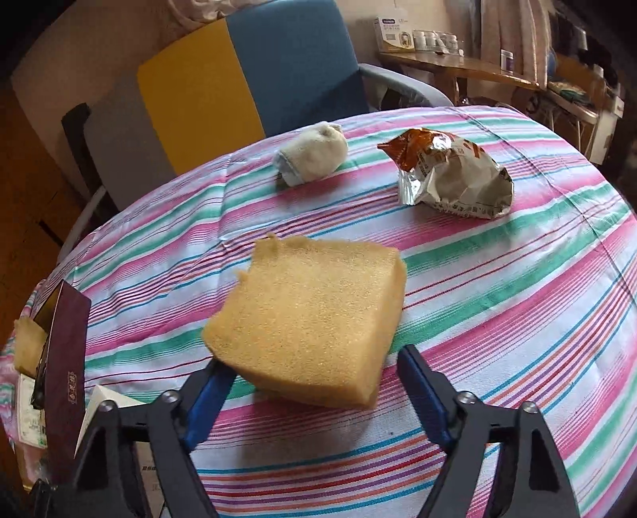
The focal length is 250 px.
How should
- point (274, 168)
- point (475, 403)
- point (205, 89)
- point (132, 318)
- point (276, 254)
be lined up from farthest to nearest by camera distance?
point (205, 89) → point (274, 168) → point (132, 318) → point (276, 254) → point (475, 403)

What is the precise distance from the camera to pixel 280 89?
1.973ft

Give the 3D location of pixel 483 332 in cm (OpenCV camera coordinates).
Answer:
(9.4, 3.0, 11.5)

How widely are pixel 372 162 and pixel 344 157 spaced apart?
30 mm

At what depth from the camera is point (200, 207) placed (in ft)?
0.790

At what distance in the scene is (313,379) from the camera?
0.245 ft

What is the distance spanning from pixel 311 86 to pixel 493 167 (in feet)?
2.414

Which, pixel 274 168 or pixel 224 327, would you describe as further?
pixel 274 168

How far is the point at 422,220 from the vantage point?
0.549 feet

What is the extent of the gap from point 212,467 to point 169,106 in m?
0.951

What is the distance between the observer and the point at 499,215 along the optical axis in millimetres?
141

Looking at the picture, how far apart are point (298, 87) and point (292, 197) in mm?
665

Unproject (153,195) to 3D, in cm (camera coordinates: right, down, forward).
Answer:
(-26.4, -13.6, 31.3)

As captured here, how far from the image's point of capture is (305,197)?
209 millimetres

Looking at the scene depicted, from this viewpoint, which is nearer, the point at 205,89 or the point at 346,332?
the point at 346,332

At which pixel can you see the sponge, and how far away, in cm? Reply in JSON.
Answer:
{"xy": [311, 323], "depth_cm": 8.8}

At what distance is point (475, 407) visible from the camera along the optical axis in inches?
2.44

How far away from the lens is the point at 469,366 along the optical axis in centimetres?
10.7
